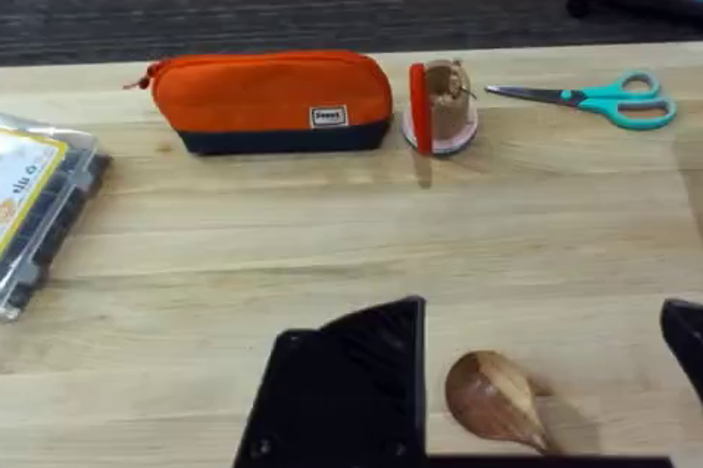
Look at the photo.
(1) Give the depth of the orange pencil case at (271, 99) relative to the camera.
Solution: Its depth is about 51.7 cm.
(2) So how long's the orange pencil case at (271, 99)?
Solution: Estimated 23.1 cm.
